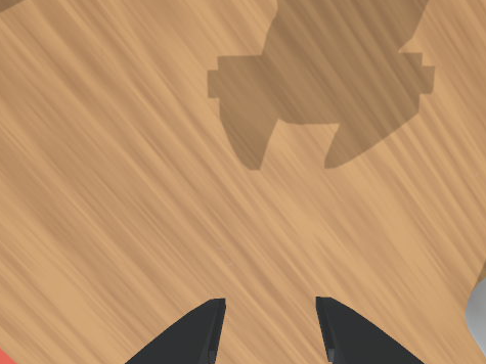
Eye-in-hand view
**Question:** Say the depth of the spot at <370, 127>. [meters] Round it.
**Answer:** It's 0.24 m away.

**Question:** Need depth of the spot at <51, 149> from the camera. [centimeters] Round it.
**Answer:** 25 cm or so.

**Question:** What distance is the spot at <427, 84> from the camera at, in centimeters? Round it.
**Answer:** Its depth is about 23 cm.

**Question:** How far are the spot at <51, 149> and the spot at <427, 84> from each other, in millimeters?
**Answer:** Roughly 225 mm in a straight line.

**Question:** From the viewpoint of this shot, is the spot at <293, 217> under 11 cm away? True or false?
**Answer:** false

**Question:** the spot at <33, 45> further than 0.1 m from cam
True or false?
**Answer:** true

